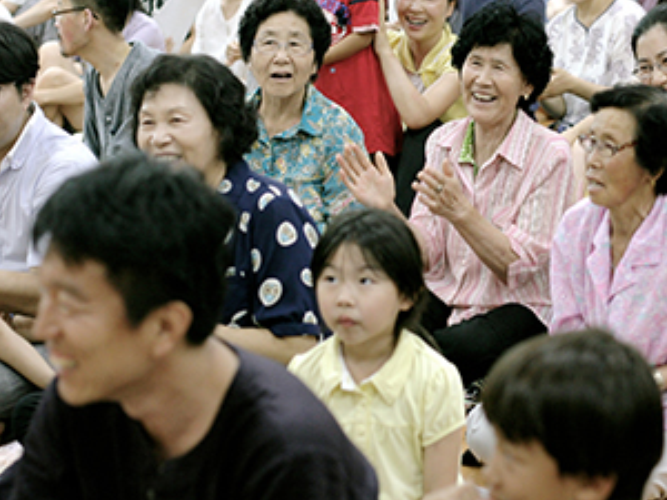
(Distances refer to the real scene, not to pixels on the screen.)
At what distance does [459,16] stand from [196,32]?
1250 mm

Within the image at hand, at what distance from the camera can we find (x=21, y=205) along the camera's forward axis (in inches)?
144

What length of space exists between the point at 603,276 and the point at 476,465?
659 mm

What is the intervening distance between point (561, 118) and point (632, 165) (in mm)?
2274

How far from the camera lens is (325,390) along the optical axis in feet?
8.98

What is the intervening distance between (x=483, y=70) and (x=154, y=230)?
84.4 inches

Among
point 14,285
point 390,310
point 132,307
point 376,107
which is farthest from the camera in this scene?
point 376,107

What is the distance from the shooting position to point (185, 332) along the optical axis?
1.69 meters

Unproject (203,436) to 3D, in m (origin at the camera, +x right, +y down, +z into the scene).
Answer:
(-0.16, 0.23, 1.70)

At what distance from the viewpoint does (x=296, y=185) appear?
152 inches

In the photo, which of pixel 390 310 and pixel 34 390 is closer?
pixel 390 310

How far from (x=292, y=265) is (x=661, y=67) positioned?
4.00 feet

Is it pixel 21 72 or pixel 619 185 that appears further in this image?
pixel 21 72

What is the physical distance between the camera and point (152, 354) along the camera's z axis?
167 centimetres

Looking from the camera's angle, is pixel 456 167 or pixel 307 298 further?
pixel 456 167

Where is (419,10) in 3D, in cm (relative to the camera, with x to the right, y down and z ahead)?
(30, -83, 466)

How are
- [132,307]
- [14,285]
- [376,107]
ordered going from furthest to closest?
1. [376,107]
2. [14,285]
3. [132,307]

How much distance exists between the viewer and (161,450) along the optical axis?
5.76 feet

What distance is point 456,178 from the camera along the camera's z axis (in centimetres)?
360

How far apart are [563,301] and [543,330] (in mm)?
488

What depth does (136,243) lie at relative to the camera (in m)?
1.64

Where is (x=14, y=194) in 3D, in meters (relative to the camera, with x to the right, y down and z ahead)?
(-0.84, -0.15, 3.67)

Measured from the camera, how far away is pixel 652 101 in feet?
9.54
